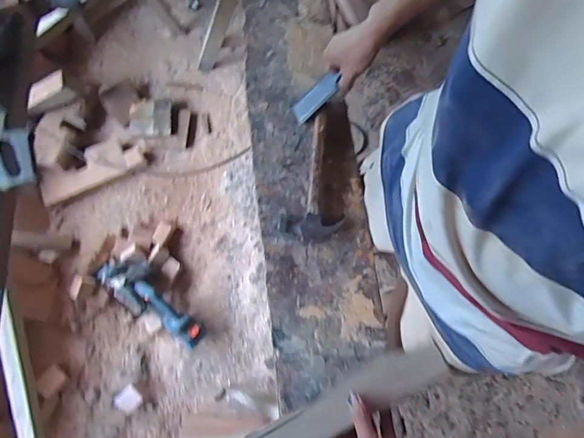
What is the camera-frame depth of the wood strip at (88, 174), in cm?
139.4
